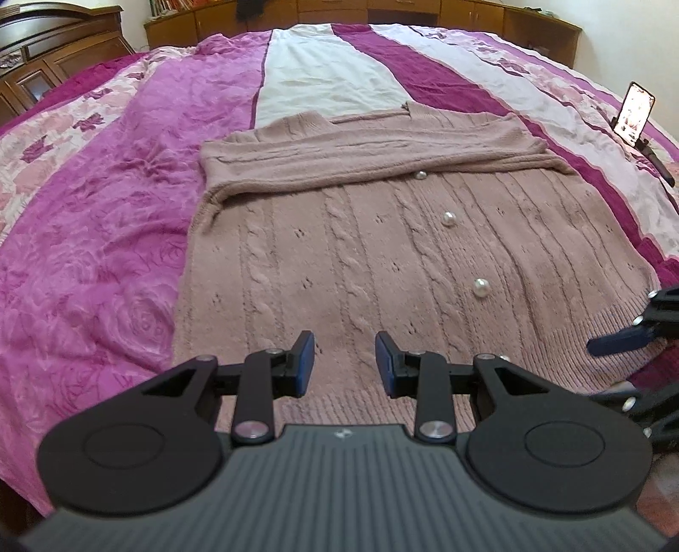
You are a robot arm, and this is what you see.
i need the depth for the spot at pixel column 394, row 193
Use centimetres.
about 29.6 centimetres
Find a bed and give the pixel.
column 106, row 237
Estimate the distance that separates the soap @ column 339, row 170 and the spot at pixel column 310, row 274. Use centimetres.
I can't find the soap in this picture.
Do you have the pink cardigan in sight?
yep
